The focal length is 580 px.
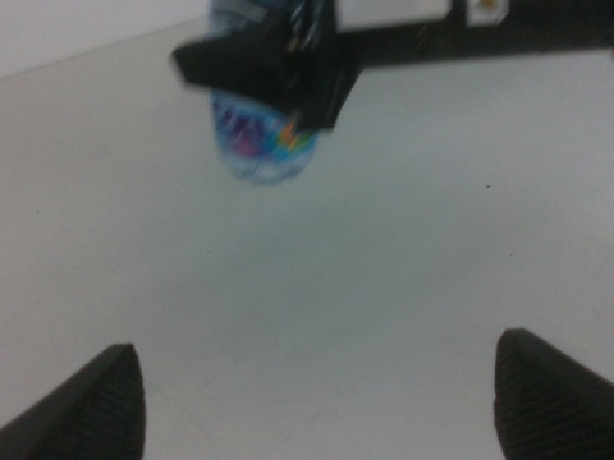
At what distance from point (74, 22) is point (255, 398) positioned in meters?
0.41

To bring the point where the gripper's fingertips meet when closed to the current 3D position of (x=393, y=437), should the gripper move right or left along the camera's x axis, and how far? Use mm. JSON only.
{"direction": "right", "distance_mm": 44}

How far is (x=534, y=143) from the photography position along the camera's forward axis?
1.592ft

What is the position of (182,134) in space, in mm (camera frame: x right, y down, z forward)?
(-106, -81, 491)

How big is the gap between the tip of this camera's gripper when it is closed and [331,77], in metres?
0.19

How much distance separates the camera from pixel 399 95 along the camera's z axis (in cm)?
52.9

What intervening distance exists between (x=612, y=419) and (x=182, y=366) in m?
0.30

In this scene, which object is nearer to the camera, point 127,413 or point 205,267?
point 127,413

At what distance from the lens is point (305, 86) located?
0.894ft

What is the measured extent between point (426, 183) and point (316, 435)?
22.0 cm

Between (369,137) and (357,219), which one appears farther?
(369,137)

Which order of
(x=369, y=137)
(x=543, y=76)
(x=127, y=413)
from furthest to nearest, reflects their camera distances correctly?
(x=543, y=76)
(x=369, y=137)
(x=127, y=413)

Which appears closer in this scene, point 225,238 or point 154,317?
point 154,317

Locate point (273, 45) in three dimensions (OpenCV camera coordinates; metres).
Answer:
(-0.015, -0.084, 0.262)

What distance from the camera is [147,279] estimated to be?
0.39 meters

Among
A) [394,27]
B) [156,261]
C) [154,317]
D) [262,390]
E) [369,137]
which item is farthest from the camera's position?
[369,137]

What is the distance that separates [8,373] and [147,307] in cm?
8.7

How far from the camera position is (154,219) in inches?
16.79

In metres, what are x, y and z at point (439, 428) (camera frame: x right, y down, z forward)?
(0.074, 0.111, 0.326)

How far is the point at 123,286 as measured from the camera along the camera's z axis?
0.39 metres

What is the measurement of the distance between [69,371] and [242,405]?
10.6 centimetres

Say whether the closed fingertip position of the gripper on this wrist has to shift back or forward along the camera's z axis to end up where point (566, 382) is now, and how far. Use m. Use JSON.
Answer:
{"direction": "back", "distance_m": 0.026}

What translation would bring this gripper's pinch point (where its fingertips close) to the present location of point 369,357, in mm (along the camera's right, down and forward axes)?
(34, 47, 234)

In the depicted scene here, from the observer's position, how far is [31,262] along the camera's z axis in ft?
1.30

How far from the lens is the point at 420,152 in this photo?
47.8 cm

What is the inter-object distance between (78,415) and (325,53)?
0.725 feet

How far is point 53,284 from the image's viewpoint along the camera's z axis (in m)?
0.39
